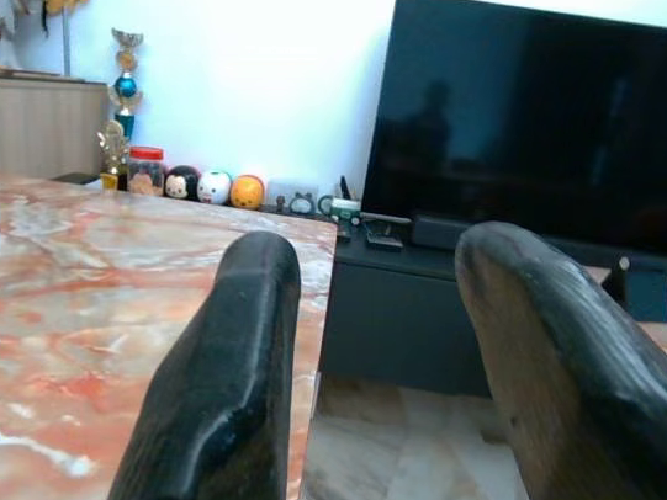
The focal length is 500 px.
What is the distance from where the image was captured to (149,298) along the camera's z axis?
507mm

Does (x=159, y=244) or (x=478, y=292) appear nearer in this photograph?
(x=478, y=292)

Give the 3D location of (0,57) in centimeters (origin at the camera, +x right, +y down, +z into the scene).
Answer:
(-92.6, -53.6, 133.7)

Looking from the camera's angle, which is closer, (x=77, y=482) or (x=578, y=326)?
(x=578, y=326)

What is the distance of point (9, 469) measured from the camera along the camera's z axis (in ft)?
0.891

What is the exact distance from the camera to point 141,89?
155.2 centimetres

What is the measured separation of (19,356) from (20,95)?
1.021 meters

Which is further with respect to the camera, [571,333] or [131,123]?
[131,123]

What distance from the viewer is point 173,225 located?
773 mm

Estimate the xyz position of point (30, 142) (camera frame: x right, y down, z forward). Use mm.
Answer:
(-758, -270, 1202)

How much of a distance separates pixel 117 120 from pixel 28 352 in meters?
1.342

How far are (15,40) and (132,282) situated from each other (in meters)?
1.408

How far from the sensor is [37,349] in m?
0.390

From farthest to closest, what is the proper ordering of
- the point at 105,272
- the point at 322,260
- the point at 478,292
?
the point at 322,260 → the point at 105,272 → the point at 478,292

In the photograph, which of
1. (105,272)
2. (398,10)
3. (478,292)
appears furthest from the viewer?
(398,10)

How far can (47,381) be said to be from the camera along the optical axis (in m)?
0.353

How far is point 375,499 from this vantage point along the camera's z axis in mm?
1253

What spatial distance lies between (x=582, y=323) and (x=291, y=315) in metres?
0.043

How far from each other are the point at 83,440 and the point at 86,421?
18 mm

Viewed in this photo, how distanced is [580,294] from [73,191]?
0.963 m

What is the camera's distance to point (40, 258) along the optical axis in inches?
22.32

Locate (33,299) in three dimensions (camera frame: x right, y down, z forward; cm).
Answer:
(-29.2, 4.8, 46.8)

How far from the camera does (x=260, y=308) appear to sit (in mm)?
69
